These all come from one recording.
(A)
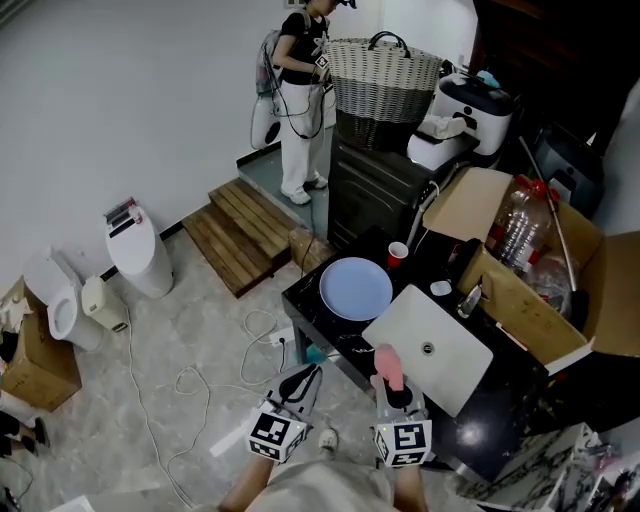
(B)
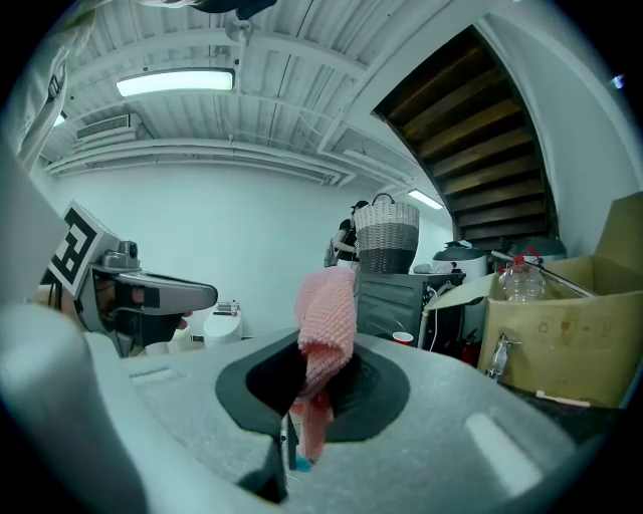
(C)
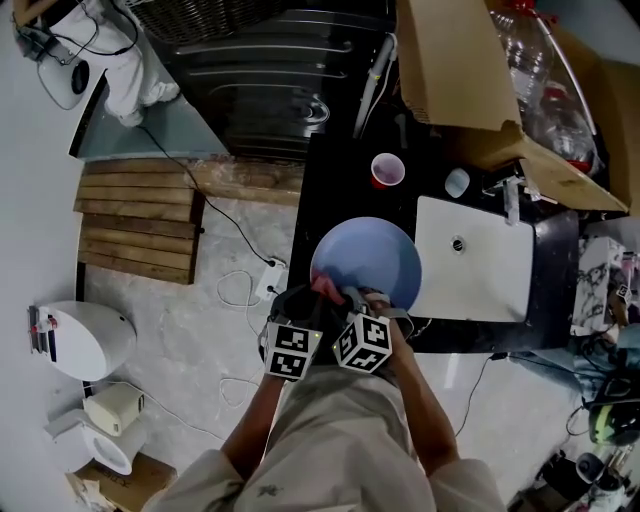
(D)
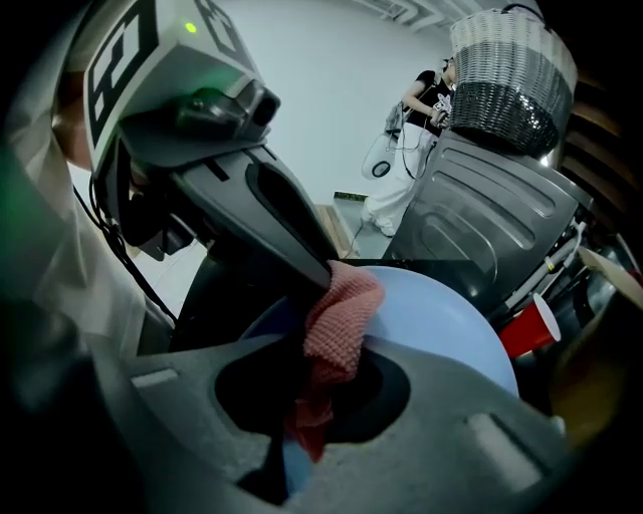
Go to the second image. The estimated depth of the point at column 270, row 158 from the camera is 1.74 m.
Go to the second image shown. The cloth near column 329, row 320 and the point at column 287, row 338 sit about 0.04 m from each other.
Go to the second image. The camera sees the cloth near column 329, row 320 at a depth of 0.07 m.
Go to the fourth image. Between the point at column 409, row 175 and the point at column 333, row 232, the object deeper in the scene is the point at column 333, row 232.
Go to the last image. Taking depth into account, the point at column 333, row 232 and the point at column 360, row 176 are 0.81 m apart.
